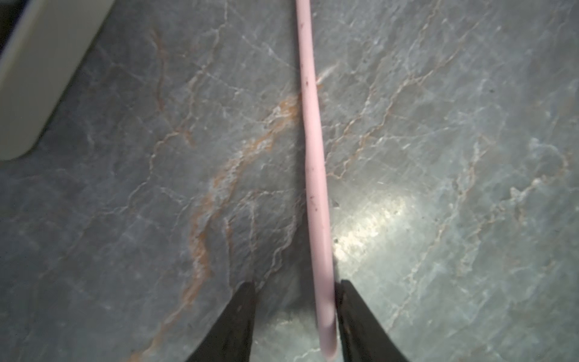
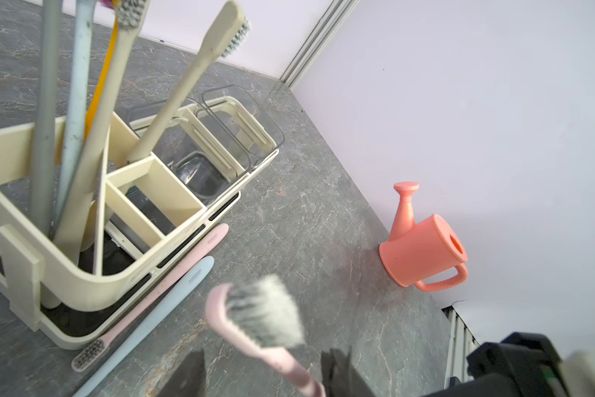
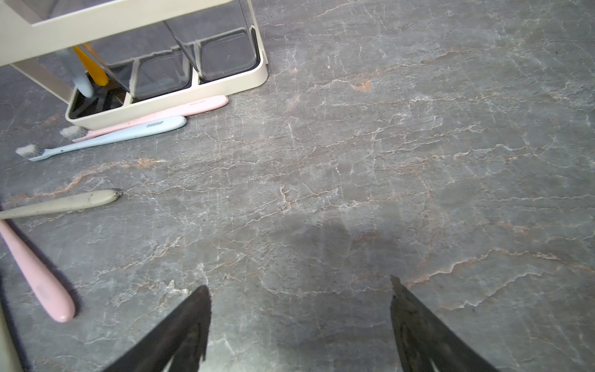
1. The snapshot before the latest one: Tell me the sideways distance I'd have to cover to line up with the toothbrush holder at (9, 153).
113 mm to the left
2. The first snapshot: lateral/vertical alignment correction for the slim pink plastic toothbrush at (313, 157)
10 mm to the right and 55 mm up
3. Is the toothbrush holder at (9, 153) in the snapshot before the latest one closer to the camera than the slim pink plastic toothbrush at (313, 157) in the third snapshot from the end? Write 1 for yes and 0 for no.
0
